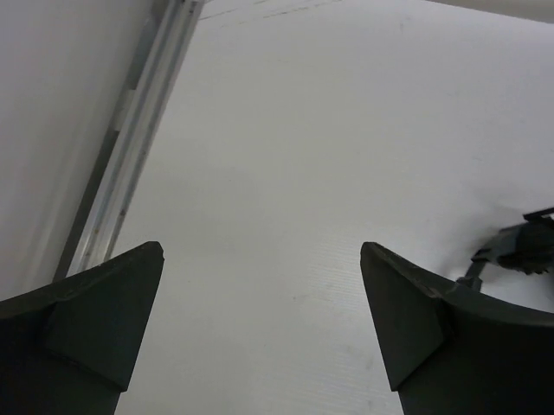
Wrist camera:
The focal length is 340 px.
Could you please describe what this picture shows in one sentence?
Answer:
Two dark gripper fingers are held over a plain white surface, with a pale rail along the left and a dark object partly in view at the right edge.
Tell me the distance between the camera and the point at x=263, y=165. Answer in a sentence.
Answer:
In camera coordinates, the point at x=263, y=165 has a depth of 0.40 metres.
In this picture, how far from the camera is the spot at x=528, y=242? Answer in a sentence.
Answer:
The camera is separated from the spot at x=528, y=242 by 0.32 metres.
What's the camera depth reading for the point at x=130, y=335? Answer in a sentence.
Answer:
From the lens, the point at x=130, y=335 is about 0.12 metres away.
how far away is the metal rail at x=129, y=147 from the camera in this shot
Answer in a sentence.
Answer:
From the lens, the metal rail at x=129, y=147 is about 0.42 metres away.
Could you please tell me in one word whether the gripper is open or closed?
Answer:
Open
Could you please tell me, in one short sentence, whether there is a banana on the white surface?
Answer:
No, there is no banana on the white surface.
